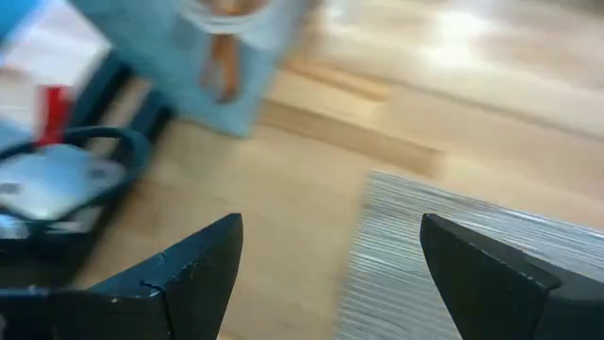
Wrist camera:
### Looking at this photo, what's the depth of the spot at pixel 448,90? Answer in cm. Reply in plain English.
Looking through the camera, the spot at pixel 448,90 is about 23.8 centimeters away.

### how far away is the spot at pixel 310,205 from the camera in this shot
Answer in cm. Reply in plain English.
From the viewpoint of this photo, the spot at pixel 310,205 is 21.5 centimeters away.

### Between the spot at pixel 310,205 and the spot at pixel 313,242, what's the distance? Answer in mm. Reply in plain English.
The distance from the spot at pixel 310,205 to the spot at pixel 313,242 is 25 millimeters.

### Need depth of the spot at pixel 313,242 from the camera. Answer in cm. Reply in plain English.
The distance from the camera to the spot at pixel 313,242 is 20.6 centimeters.

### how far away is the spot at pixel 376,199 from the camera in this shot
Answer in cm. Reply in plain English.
The distance from the camera to the spot at pixel 376,199 is 21.2 centimeters.

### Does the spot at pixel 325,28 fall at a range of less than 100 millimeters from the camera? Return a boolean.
false

